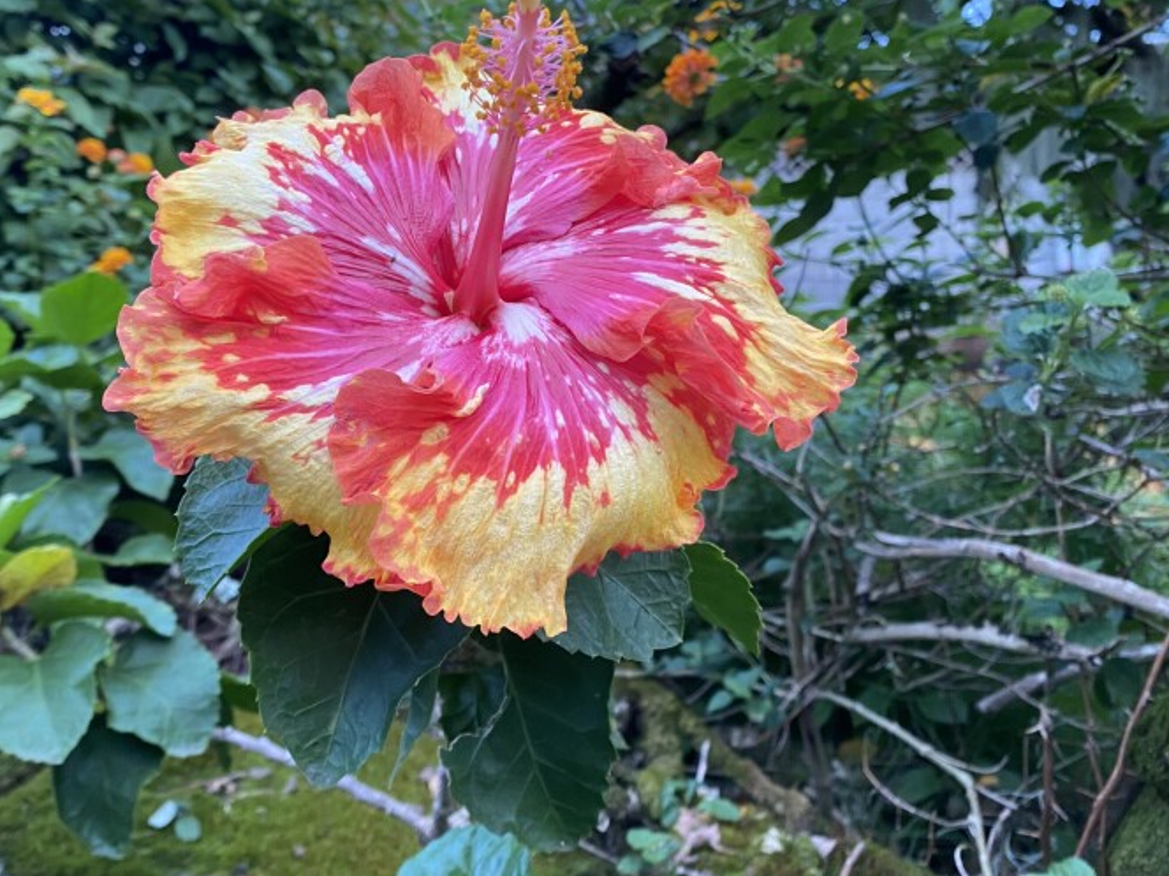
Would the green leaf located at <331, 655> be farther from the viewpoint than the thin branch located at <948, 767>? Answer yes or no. No.
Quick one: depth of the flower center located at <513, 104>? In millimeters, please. 236 mm.
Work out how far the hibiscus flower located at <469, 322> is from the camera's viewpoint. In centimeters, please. 23.5 cm.
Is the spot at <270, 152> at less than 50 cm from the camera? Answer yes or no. Yes.
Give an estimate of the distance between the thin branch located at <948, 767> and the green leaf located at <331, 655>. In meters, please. 0.277 m.
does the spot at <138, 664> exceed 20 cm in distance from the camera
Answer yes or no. Yes.
